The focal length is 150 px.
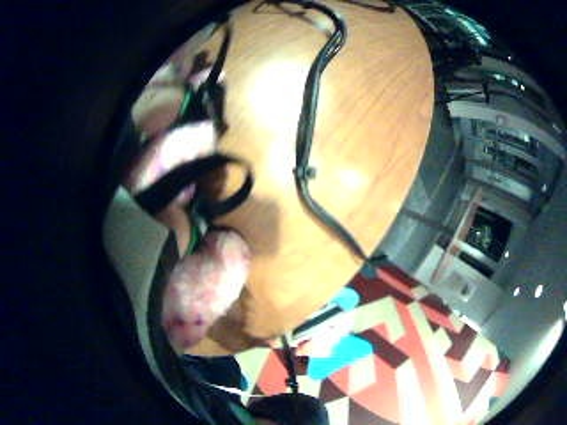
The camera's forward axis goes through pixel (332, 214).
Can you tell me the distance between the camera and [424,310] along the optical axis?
1.172 metres

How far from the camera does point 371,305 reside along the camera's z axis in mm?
1177

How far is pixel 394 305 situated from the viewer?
121.7 centimetres

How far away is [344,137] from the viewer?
0.298 feet
